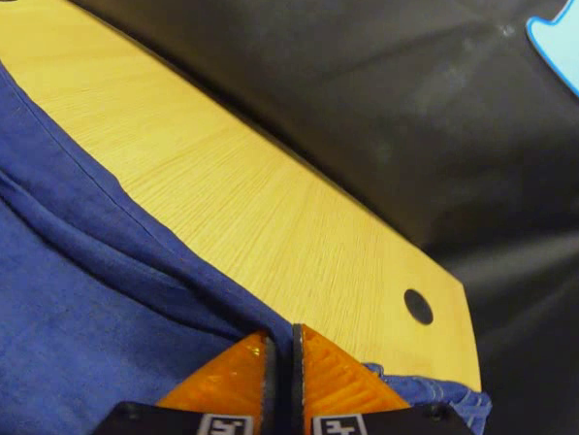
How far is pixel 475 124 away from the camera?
1.081 feet

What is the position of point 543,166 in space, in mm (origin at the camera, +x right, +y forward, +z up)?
(373, 337, 76)

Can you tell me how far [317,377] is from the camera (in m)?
0.103

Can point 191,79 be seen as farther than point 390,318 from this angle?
Yes

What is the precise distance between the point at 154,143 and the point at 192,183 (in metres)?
0.062

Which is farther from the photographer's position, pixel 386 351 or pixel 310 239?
pixel 310 239

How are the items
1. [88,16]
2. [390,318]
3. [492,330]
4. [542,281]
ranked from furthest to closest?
[492,330] > [542,281] > [88,16] > [390,318]

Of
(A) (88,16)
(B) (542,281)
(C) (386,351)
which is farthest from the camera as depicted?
(B) (542,281)

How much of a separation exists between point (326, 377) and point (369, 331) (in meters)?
0.171

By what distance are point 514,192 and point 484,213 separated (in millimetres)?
61

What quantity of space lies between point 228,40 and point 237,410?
1.374 feet

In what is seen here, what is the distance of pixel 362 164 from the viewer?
406mm

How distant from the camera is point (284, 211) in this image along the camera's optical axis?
1.049ft

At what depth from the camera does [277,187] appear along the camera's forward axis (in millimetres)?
343

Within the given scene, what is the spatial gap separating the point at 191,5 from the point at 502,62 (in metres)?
0.416

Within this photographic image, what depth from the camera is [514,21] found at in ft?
0.762

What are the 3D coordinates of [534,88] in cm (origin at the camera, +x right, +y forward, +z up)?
(32.1, 27.5, 18.2)

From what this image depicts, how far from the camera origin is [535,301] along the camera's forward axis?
51.3 centimetres

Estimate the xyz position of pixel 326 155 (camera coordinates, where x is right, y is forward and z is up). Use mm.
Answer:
(50, 411, 94)

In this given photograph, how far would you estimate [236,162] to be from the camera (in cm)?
33.0

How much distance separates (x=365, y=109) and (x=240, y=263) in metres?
0.262

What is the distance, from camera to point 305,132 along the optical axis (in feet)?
1.300

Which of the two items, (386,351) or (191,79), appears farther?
(191,79)
